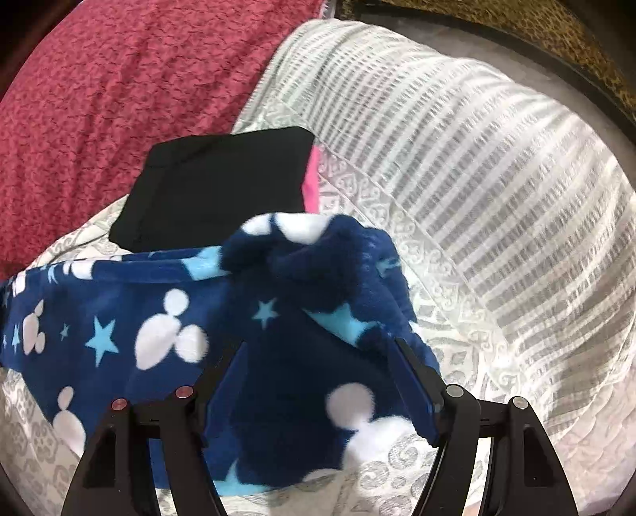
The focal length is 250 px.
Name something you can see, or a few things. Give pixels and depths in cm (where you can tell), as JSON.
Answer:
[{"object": "pants", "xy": [167, 318], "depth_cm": 19.3}, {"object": "white patterned bedspread", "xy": [456, 310], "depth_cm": 22.2}, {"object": "folded black garment", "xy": [223, 187], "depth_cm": 26.4}, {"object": "white striped pillow", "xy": [496, 167], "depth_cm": 17.5}, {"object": "red textured blanket", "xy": [119, 91]}]

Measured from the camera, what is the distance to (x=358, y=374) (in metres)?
0.15

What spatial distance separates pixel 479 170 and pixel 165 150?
0.41 m

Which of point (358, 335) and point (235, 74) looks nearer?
point (358, 335)

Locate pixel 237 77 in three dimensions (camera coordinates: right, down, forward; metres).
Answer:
(-0.146, -0.353, 0.308)

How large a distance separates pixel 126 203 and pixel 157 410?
1.056 feet

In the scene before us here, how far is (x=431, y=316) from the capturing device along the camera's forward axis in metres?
0.23

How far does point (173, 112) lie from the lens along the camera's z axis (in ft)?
0.96

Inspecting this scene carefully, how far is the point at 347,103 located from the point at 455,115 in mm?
153

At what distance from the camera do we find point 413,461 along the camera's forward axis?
0.14 meters

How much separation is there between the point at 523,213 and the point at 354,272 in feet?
0.60

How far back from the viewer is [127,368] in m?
0.16

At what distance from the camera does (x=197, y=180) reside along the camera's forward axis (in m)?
0.27

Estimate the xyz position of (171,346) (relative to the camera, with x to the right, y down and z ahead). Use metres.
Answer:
(-0.130, 0.061, 0.179)

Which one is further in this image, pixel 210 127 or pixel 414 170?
pixel 210 127

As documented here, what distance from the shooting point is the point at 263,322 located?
0.19 metres

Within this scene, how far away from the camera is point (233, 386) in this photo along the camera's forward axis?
85 mm

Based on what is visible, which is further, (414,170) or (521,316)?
(414,170)
